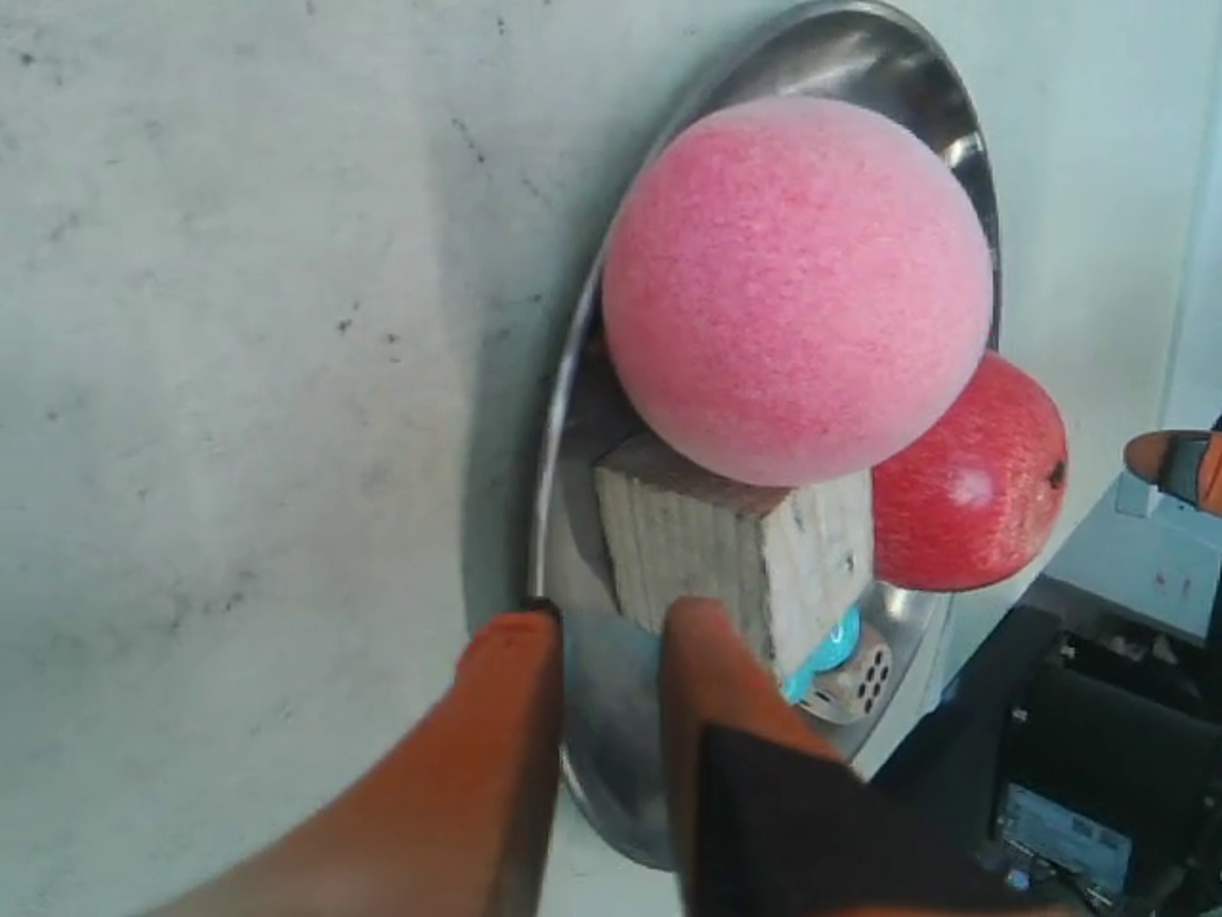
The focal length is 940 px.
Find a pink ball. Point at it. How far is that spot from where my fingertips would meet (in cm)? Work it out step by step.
Where the fingertips would meet: pixel (620, 666), depth ≈ 12.0 cm
Pink ball: pixel (799, 272), depth ≈ 15.9 cm
Ahead = object depth − fingertip depth = 15.9 − 12.0 = 3.9 cm
Right of the fingertips ≈ 3.1 cm
Down from the fingertips ≈ -5.6 cm
Total distance = √(ahead² + right² + down²) = √(3.9² + 3.1² + (-5.6)²) = 7.5 cm
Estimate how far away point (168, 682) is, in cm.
15.7
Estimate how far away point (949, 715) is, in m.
0.472
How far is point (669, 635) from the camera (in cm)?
10.5
